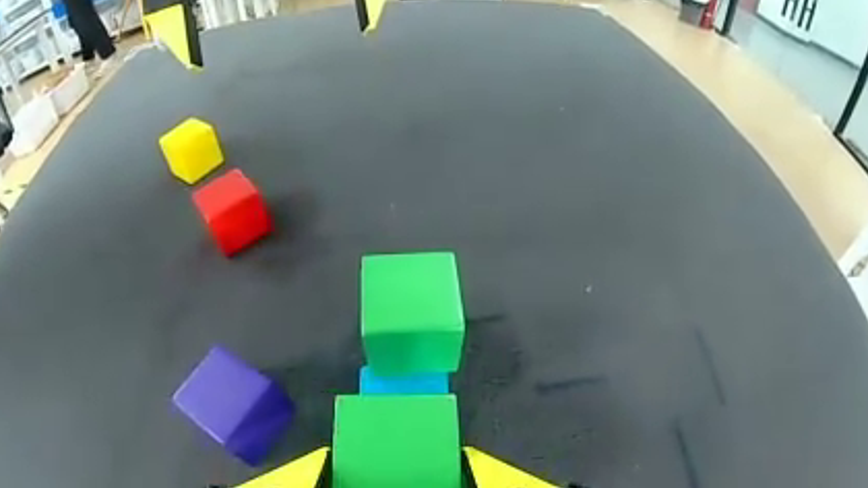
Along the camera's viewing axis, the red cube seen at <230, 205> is 0.20m out.
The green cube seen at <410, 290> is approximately 0.03m in width.
